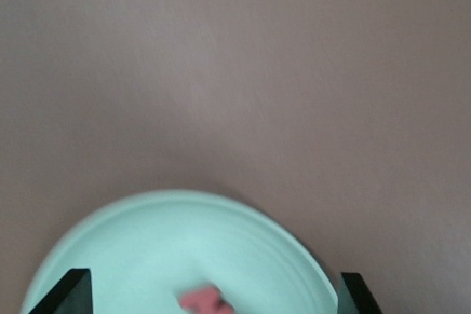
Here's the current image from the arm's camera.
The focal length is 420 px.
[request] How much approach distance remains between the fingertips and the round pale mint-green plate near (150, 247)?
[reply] ~9.7 cm
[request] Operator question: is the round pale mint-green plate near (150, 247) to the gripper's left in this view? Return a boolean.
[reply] True
